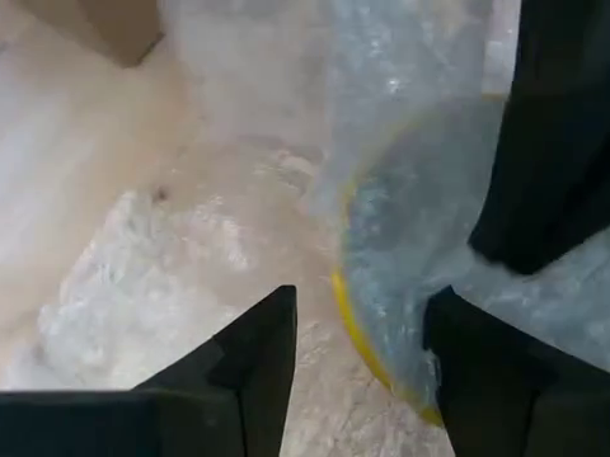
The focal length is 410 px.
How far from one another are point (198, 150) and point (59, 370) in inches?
4.62

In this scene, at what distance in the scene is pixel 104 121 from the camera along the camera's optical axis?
0.702ft

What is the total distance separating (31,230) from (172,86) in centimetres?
9.8

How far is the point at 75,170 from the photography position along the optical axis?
208mm

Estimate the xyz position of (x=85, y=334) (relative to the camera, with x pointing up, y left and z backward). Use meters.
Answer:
(-0.047, 0.098, -0.186)

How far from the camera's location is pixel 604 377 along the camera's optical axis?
58 millimetres

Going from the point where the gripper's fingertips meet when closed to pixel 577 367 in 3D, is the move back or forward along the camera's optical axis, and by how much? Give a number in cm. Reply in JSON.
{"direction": "back", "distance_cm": 4.8}

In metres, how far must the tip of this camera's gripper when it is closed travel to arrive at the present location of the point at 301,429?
0.090

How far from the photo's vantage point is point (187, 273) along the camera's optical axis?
19.0 cm

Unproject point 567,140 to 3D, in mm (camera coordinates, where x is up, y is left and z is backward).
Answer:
(15, -45, -68)

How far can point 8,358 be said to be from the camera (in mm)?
186

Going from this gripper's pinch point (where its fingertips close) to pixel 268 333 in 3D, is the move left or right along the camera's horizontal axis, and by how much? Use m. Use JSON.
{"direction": "left", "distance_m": 0.021}

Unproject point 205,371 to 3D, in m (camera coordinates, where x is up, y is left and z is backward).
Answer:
(-0.022, 0.015, -0.062)

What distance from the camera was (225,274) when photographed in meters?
0.189

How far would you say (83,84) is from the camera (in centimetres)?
22.1

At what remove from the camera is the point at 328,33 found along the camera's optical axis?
0.217 meters

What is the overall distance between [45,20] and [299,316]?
21.4 cm

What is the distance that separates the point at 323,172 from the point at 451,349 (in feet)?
0.425

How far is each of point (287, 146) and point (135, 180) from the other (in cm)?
7.6

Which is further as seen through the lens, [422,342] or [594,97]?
[422,342]

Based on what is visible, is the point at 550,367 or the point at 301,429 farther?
the point at 301,429

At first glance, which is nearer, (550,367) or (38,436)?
(38,436)

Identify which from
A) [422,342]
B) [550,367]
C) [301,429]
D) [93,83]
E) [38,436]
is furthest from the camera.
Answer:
[93,83]

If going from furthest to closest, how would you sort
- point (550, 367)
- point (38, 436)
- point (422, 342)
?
1. point (422, 342)
2. point (550, 367)
3. point (38, 436)

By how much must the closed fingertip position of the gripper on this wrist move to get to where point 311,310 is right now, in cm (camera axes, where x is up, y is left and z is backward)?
(-1.6, 1.2, -7.3)

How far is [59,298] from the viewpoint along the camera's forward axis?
19.1cm
